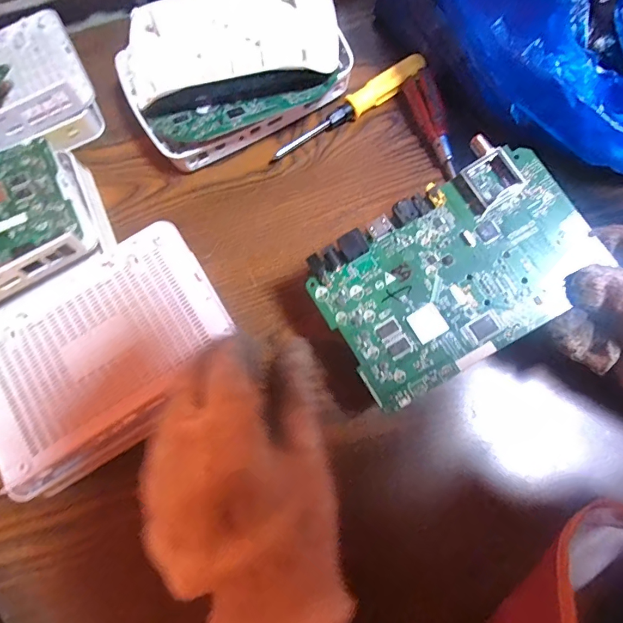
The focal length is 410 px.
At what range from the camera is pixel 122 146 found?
1.213ft

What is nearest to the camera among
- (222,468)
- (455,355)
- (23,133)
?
(222,468)

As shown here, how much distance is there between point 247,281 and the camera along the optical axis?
333 millimetres

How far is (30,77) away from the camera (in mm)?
354

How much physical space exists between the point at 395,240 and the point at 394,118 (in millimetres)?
166

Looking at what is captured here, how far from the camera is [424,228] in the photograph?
265 millimetres

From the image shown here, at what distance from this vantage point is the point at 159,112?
0.334 metres

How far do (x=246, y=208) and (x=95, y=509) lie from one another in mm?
253

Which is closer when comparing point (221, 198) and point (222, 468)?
point (222, 468)

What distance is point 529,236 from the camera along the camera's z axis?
256mm

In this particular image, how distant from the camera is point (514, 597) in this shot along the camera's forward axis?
0.245 m

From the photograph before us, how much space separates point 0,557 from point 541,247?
16.18 inches

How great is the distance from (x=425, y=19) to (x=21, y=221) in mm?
367

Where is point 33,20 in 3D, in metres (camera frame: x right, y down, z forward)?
(-0.250, -0.261, 0.371)

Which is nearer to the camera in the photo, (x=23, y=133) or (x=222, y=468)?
(x=222, y=468)

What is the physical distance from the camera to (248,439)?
0.568 ft

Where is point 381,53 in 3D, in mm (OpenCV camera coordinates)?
(66, -244, 389)

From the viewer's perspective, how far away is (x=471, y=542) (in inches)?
10.77

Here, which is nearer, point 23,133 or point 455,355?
point 455,355

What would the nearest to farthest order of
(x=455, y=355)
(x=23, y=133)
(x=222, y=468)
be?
(x=222, y=468), (x=455, y=355), (x=23, y=133)

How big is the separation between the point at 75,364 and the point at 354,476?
210 millimetres

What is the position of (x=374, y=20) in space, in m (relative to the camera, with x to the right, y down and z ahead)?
(0.061, -0.282, 0.400)

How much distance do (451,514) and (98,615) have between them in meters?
0.244
